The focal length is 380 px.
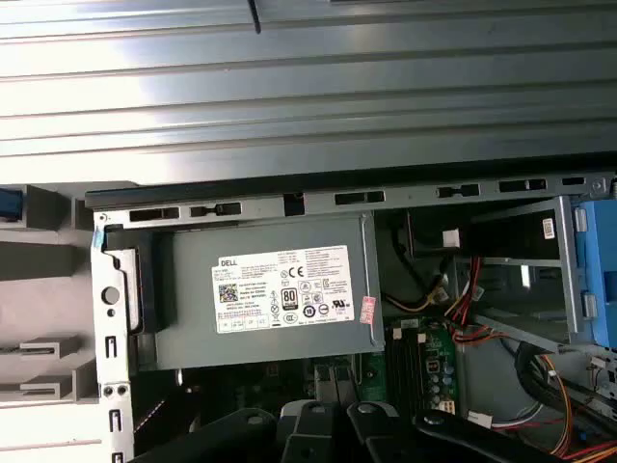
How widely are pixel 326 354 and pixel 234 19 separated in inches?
13.52

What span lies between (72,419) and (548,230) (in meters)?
0.44

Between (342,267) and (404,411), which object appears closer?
(342,267)

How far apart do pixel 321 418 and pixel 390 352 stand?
0.26 meters

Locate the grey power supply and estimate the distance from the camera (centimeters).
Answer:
(270, 288), 21.4 centimeters

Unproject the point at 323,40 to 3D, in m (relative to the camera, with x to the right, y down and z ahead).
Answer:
(0.015, -0.198, 0.384)

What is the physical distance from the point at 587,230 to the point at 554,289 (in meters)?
0.18

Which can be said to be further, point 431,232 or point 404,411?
point 404,411

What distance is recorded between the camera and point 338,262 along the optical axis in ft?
0.71

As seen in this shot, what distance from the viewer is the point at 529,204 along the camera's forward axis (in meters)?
0.25

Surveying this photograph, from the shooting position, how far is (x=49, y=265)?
331mm

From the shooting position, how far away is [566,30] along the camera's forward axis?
15.29 inches

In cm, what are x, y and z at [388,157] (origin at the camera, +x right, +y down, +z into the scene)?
(7.9, -7.9, 38.0)

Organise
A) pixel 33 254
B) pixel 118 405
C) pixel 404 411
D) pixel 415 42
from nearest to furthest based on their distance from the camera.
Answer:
1. pixel 118 405
2. pixel 33 254
3. pixel 404 411
4. pixel 415 42

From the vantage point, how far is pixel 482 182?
0.21 meters

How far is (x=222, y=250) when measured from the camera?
0.704 ft

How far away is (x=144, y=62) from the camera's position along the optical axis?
380 millimetres

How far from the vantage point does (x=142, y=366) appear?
21.1 cm
